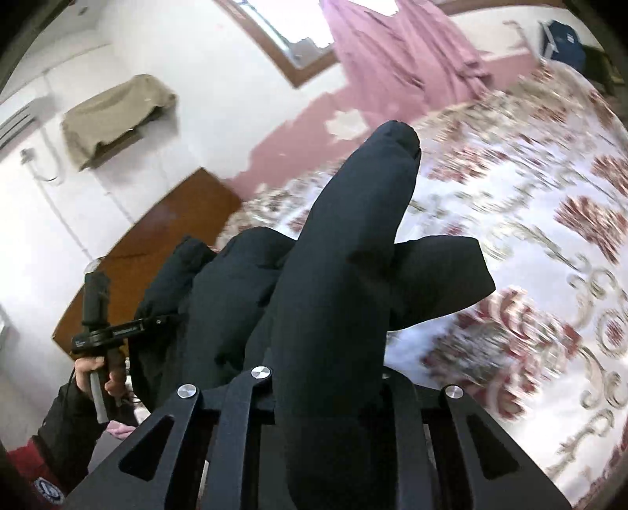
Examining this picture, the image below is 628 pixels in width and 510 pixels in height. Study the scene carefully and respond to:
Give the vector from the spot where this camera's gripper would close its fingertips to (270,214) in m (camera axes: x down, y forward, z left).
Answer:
(-0.291, 1.065, 0.228)

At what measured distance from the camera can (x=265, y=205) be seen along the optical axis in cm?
125.7

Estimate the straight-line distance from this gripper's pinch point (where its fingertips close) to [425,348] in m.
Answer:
0.16

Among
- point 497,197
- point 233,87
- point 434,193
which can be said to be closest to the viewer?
point 497,197

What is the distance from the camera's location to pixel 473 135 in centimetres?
48.1

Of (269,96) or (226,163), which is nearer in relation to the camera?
(269,96)

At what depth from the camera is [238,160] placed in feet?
4.71

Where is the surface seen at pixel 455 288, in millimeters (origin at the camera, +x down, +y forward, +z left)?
(13, 114, -75)

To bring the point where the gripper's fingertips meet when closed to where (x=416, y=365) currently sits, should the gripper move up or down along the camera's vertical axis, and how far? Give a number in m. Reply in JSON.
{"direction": "down", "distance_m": 0.068}

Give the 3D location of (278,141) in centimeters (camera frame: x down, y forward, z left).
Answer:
(-72.1, 127.0, 21.4)

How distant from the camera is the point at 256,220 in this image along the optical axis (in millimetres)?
1272

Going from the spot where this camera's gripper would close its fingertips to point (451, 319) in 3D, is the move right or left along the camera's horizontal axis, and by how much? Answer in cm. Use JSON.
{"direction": "right", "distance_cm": 14.8}

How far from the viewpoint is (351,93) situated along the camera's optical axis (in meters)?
0.94

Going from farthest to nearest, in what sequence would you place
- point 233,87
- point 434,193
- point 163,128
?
point 163,128 > point 233,87 > point 434,193

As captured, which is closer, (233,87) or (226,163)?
(233,87)

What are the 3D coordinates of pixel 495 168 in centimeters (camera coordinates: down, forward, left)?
(-17.4, 32.0, -32.6)

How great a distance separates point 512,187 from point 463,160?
130 mm

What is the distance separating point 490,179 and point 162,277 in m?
0.55

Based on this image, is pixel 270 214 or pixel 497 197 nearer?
pixel 497 197

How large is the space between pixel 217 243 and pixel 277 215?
438 millimetres

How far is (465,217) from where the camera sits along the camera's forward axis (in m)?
0.30

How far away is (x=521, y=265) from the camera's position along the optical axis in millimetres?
204

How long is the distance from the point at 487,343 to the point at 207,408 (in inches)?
9.40

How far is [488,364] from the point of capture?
170 millimetres

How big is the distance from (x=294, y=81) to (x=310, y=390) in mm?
1341

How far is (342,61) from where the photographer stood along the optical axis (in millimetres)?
816

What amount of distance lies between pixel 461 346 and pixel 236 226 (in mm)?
1330
